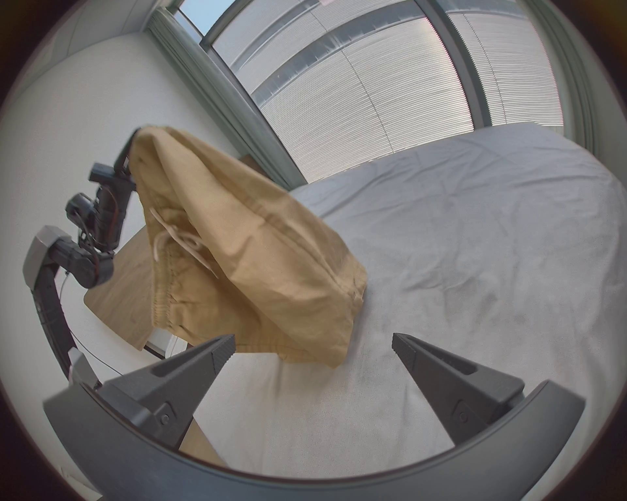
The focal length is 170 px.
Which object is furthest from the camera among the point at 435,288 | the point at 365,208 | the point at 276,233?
the point at 365,208

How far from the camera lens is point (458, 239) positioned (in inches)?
11.21

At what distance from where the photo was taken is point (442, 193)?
16.00 inches

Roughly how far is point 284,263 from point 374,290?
0.704 ft

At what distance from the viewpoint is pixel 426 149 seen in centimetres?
69.1

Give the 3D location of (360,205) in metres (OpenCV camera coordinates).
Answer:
(0.177, -0.168, 0.606)

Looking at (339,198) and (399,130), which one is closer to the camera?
(339,198)

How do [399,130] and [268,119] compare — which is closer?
[399,130]

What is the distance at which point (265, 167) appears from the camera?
1.304 m

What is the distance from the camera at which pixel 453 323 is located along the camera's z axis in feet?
0.645

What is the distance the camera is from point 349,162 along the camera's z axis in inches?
46.07

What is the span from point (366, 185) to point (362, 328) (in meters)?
0.628

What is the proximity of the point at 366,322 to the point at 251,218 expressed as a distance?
0.258 m

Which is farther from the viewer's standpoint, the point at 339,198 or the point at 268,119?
the point at 268,119

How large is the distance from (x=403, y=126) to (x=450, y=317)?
1.188m

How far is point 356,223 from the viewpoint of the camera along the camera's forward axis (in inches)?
20.87

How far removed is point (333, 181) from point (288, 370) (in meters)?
1.019

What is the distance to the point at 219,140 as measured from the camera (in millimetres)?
1139

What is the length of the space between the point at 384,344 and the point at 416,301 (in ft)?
0.298

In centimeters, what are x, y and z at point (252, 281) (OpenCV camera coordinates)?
(-5.8, 2.9, 15.4)

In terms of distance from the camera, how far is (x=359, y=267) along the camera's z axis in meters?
0.290

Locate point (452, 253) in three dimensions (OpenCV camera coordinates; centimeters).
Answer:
(27.2, 0.6, 27.4)

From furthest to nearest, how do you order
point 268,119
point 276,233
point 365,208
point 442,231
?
point 268,119, point 365,208, point 442,231, point 276,233
